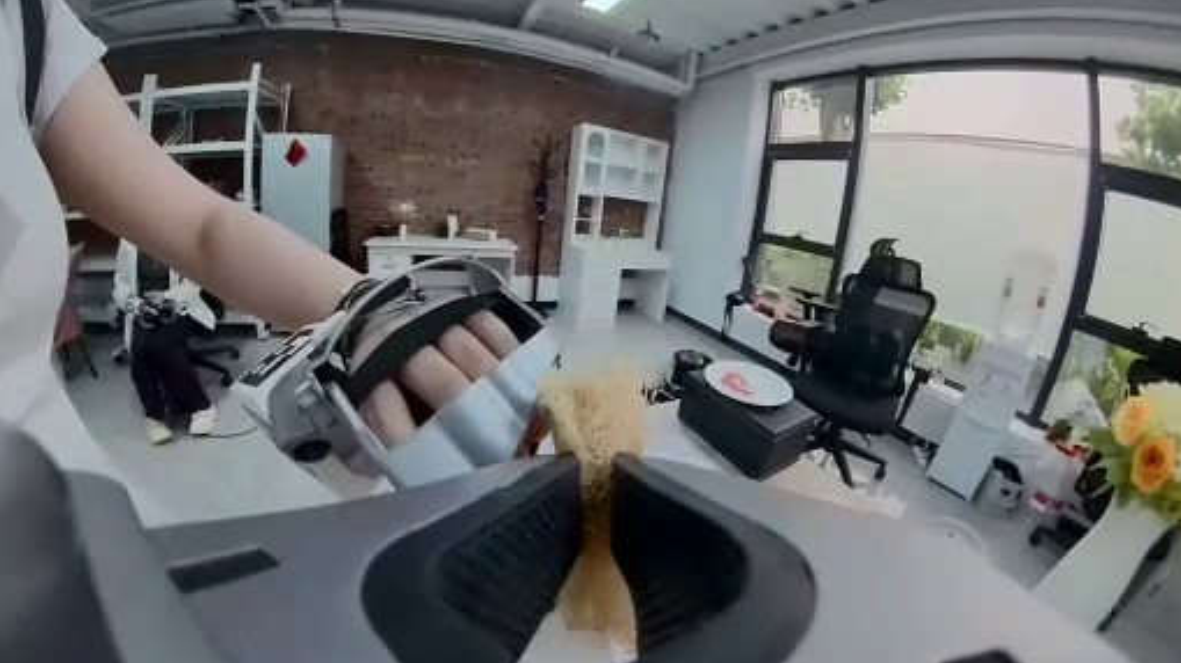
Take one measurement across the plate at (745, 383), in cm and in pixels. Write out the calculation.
Actual span ≈ 15.4 cm
Opposite edges: (707, 369), (793, 398)
Span in pixels = √((793 − 707)² + (398 − 369)²) = 91 px
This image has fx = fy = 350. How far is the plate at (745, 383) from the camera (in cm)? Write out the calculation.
Depth = focal length × actual span ÷ span in pixels = 350 × 15.4 ÷ 91 = 59.2 cm
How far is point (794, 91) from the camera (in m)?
2.73
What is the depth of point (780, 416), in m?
0.49
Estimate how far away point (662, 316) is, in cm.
381.0
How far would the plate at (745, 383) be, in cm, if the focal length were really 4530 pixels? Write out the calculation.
Depth = focal length × actual span ÷ span in pixels = 4530 × 15.4 ÷ 91 = 766.6 cm
